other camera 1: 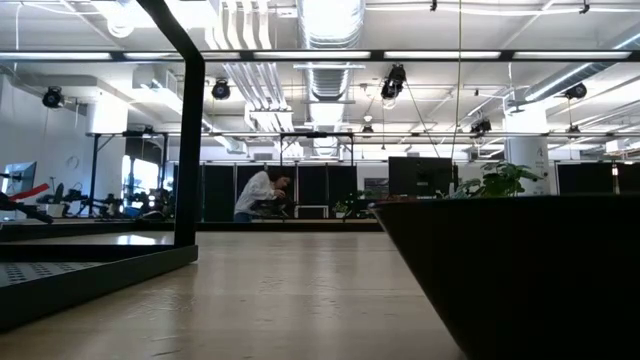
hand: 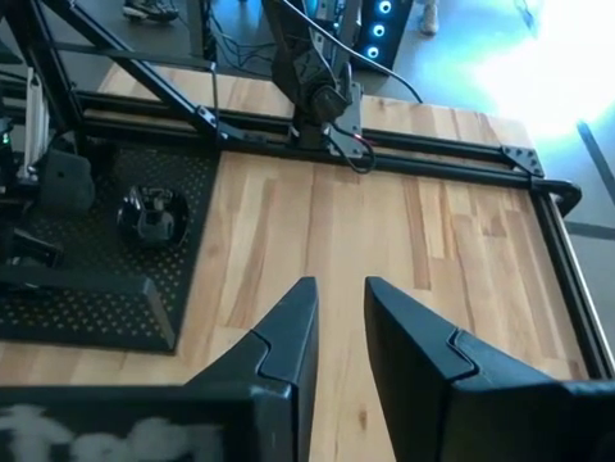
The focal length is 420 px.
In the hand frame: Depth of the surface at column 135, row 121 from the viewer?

64.6cm

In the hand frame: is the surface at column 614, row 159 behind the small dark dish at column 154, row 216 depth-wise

yep

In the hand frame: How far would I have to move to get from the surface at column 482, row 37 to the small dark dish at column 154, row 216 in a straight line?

290.6cm

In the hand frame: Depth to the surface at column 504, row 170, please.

67.1cm

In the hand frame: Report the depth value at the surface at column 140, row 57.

51.9cm

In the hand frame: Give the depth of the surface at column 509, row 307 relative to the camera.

53.9cm

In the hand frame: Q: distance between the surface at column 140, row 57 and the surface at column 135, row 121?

14.7cm

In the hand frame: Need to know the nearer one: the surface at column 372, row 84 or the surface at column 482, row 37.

the surface at column 372, row 84

